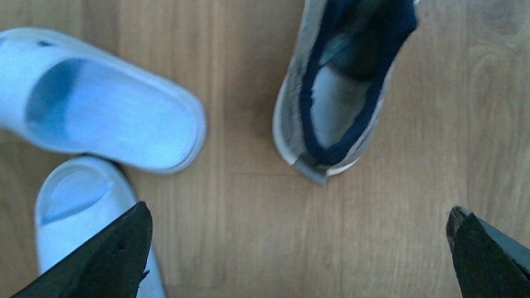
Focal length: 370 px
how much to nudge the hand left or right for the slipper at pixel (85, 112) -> 6.7 inches to the left
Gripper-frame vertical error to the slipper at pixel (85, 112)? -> 3.0 inches down
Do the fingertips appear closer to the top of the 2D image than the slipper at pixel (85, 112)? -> no
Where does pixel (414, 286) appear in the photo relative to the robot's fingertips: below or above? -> below
